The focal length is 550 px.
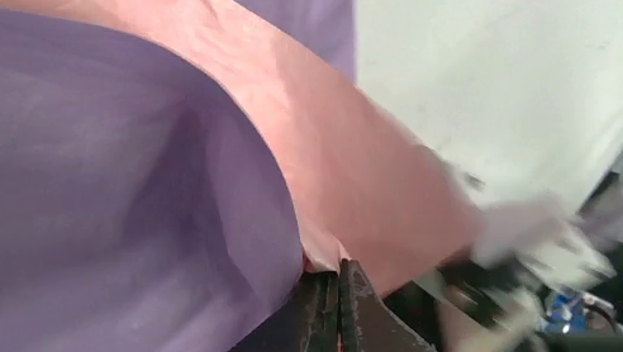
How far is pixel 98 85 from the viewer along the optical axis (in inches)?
7.04

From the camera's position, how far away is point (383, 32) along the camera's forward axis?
27.8 cm

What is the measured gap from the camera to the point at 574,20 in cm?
40.5

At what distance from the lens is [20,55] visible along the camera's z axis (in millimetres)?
164

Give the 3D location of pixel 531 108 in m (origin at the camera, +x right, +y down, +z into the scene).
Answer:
(0.164, -0.049, 0.407)

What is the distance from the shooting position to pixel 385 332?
9.0 cm

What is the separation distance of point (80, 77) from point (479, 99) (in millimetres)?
255

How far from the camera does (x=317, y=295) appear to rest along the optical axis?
0.11 m

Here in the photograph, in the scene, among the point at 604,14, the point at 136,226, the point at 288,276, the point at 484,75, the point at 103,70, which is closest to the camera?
the point at 288,276

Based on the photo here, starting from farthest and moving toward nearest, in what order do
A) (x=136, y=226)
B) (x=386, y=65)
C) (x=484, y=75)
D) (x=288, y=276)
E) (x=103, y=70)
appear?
(x=484, y=75) > (x=386, y=65) > (x=136, y=226) > (x=103, y=70) > (x=288, y=276)

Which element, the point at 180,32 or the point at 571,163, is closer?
the point at 180,32

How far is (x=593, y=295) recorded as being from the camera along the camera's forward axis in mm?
529

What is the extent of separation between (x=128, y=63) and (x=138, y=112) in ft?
0.06

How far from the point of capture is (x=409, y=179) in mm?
183

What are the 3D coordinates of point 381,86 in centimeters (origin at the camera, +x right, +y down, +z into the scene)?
(3.6, -4.5, 29.0)

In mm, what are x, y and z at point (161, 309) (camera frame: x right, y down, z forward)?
(-63, 57, 233)

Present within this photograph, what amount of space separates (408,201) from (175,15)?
98mm

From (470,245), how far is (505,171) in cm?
26.8

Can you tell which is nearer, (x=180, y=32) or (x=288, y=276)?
(x=288, y=276)

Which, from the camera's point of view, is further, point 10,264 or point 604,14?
point 604,14

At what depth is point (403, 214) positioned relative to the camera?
179 mm

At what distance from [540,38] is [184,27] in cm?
28.1

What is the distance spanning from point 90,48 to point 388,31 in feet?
0.51
